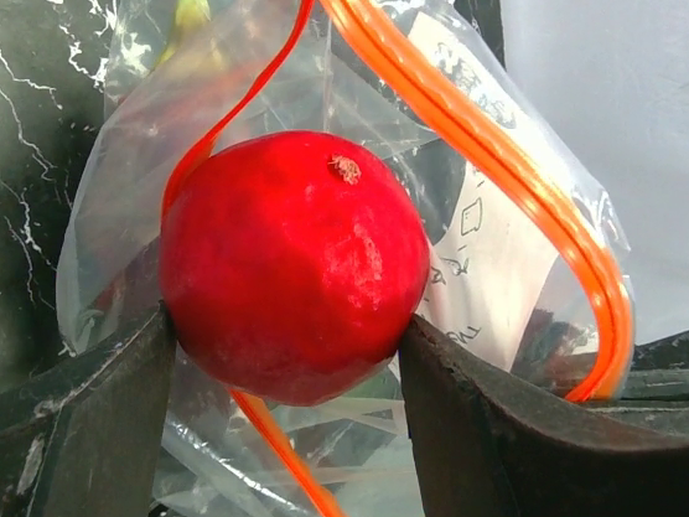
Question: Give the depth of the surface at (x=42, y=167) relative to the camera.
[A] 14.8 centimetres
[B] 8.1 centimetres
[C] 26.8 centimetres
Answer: C

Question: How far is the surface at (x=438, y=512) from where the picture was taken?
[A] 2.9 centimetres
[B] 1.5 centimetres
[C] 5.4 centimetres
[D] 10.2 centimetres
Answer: D

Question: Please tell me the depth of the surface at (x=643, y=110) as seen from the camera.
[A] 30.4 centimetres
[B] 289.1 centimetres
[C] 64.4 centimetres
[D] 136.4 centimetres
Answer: C

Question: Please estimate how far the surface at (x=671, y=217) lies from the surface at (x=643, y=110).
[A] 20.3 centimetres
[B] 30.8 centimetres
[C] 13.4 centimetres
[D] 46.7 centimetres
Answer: C

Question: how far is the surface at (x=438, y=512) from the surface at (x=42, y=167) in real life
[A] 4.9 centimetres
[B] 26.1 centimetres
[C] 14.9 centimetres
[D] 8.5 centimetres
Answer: B

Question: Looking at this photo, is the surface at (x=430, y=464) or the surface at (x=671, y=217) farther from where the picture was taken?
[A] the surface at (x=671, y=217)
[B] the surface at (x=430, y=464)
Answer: A

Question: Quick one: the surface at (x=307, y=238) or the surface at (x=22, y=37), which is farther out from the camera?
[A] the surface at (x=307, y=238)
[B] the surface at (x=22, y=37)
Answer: B

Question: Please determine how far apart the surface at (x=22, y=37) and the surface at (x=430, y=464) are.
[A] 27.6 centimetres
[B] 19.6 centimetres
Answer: A

